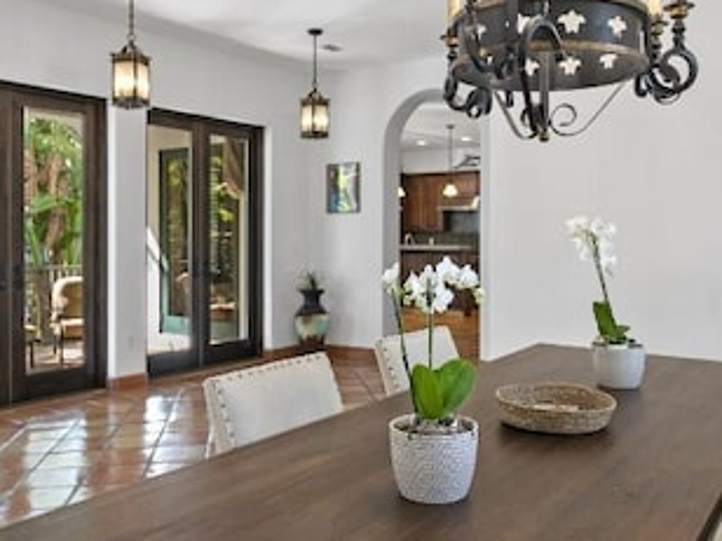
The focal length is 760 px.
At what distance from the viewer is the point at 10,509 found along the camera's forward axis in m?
3.48

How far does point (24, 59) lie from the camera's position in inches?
206

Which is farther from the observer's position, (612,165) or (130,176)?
(130,176)

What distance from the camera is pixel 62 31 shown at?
17.9 feet

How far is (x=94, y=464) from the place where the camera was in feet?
13.4

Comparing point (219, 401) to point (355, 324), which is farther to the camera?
point (355, 324)

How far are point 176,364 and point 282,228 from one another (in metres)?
1.62

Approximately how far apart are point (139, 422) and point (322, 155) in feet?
11.6

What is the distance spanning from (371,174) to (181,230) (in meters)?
1.85

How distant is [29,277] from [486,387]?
4123 millimetres

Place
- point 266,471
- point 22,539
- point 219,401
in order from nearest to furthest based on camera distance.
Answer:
point 22,539, point 266,471, point 219,401

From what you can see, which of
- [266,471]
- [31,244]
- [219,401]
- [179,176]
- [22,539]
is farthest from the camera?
[179,176]

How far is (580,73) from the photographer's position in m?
2.19

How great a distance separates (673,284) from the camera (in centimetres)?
367

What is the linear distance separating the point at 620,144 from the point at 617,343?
1.77 m

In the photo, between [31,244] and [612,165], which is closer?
[612,165]

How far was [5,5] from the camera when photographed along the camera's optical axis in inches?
201

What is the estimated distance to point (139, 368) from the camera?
6.11m

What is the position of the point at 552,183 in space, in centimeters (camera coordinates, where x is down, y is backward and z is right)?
(-48, -407, 105)

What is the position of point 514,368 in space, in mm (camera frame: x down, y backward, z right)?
(349, -2695, 552)

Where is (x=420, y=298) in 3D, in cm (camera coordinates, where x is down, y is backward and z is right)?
(5, -151, 12)

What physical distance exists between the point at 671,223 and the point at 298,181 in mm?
4475

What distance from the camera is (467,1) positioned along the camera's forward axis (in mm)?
1712
